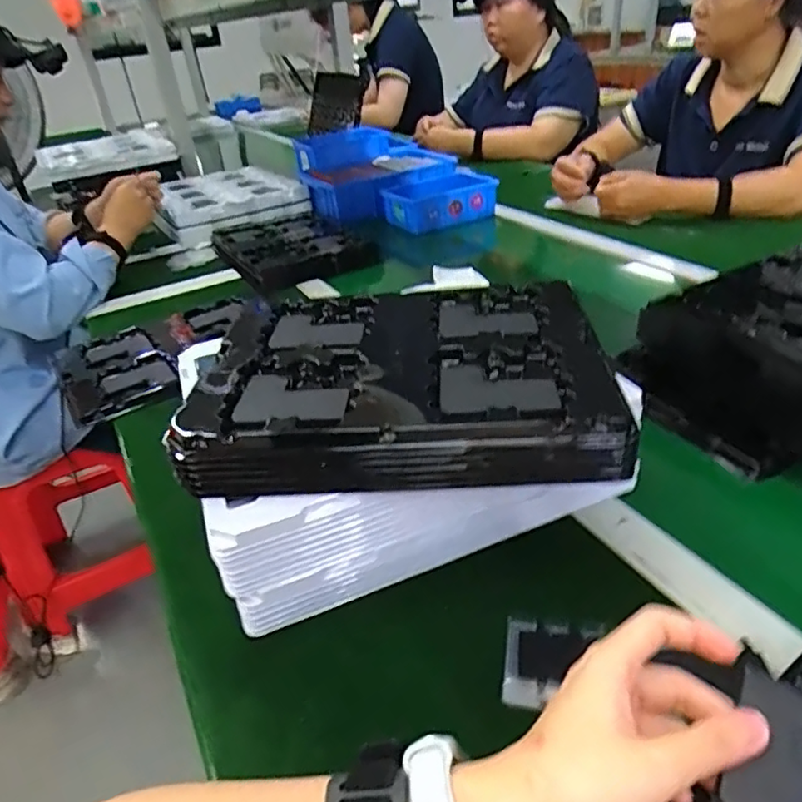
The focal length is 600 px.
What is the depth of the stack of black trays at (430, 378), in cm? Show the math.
Edge pixels: (162, 438), (633, 414)
Physical size ≈ 37.0 cm
Apparent size = √((633 − 162)² + (438 − 414)²) = 472 px
Distance = focal length × physical size / apparent size = 600 × 37.0 / 472 = 47.0 cm
